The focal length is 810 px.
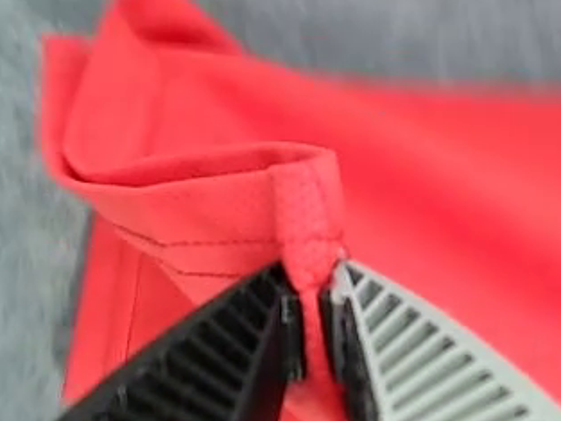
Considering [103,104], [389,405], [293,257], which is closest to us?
[389,405]

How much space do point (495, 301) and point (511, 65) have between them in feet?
0.23

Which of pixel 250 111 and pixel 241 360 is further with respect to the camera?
pixel 250 111

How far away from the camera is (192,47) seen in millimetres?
223

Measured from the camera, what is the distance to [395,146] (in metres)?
0.21

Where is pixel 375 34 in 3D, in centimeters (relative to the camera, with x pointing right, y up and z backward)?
(2.7, 5.0, -23.0)

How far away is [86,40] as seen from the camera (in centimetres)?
22.8

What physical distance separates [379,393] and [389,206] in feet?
0.40

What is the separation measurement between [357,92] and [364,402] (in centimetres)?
12.5

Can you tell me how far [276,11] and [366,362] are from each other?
0.15 meters

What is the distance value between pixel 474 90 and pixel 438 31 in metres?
0.02

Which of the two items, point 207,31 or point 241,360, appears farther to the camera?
point 207,31

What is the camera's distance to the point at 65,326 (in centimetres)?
25.2

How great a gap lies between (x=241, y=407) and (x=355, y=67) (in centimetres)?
15.0

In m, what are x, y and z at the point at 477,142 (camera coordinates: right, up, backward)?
(0.055, 0.019, -0.221)

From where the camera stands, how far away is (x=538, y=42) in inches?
8.94

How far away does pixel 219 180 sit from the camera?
0.14 metres

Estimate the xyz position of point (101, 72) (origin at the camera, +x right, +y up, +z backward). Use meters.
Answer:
(-0.046, 0.036, -0.213)

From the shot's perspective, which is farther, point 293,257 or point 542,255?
point 542,255

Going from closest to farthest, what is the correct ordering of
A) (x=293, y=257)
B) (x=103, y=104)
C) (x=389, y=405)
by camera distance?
1. (x=389, y=405)
2. (x=293, y=257)
3. (x=103, y=104)

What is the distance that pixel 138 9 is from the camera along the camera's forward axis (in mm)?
221

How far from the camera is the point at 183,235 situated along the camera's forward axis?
154mm

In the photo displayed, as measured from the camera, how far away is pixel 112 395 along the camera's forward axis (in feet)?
0.32
